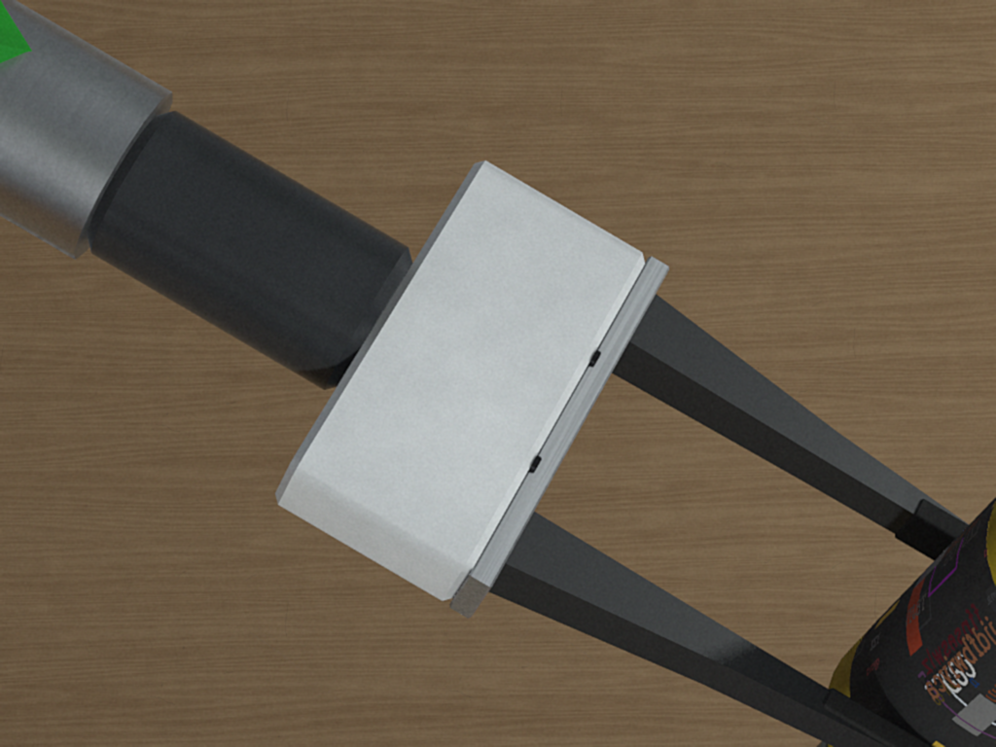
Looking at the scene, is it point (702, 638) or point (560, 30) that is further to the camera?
point (560, 30)

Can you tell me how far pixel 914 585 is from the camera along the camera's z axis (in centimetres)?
78.2

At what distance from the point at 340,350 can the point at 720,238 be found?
1355 mm

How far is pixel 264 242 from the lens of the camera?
0.78m

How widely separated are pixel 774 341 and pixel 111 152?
1342 mm

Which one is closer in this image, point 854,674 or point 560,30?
point 854,674

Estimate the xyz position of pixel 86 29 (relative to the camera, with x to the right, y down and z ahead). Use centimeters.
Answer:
(-27.4, -22.9, 218.3)

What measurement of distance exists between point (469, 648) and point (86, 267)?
0.36 metres

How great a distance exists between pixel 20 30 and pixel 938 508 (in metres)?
0.25

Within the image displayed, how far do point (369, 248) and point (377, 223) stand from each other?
52.81 inches

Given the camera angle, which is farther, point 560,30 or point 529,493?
point 560,30

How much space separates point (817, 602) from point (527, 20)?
45.0cm

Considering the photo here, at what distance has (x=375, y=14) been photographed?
2190 millimetres

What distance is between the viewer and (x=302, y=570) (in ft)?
6.62

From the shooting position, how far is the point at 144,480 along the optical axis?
2043 mm

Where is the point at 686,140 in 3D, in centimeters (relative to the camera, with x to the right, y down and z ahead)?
(12.3, -15.3, 215.1)

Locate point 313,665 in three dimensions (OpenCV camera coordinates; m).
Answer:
(-0.112, 0.177, 1.992)

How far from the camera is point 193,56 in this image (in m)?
2.17

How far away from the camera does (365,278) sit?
30.68 inches

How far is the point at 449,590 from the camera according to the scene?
774 mm

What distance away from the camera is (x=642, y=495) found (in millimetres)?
2042
